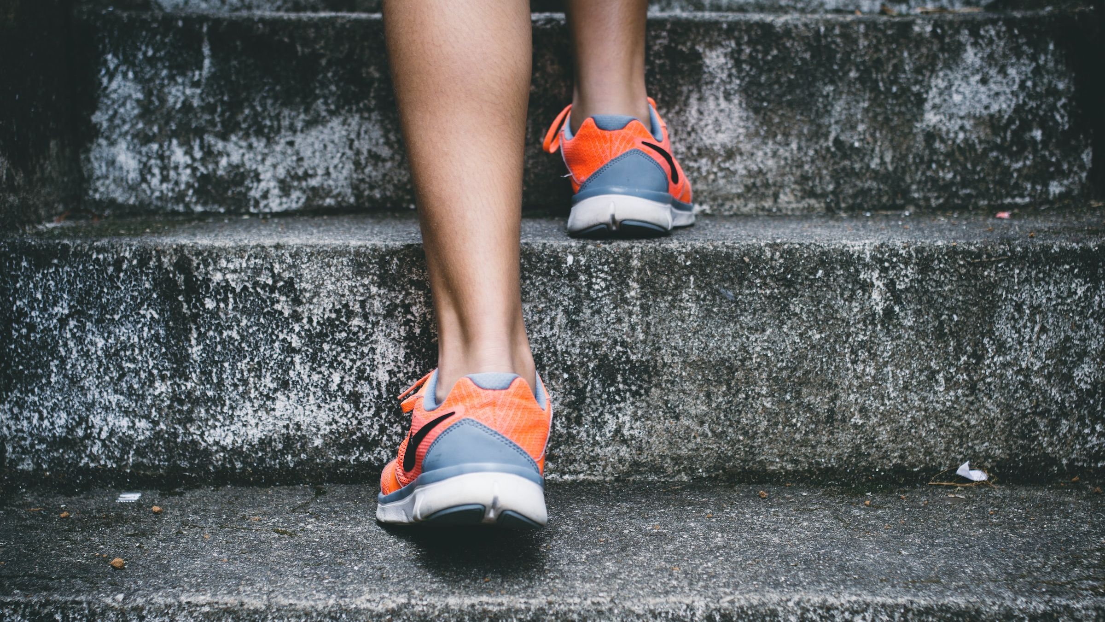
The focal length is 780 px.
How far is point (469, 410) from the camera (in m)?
0.49
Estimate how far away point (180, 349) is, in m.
0.61
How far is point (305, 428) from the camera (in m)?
0.62
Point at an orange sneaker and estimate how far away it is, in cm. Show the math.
Pixel: (471, 454)
Endpoints: (376, 513), (550, 403)
Apparent size = √((550 - 376)² + (513 - 403)²) = 206 px
True size ≈ 12.8 cm
Depth = focal length · true size / apparent size = 780 · 12.8 / 206 = 48.5 cm
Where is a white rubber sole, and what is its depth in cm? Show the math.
Pixel: (468, 499)
Endpoints: (376, 506), (544, 497)
Apparent size = √((544 - 376)² + (506 - 497)²) = 168 px
True size ≈ 10.0 cm
Depth = focal length · true size / apparent size = 780 · 10.0 / 168 = 46.4 cm
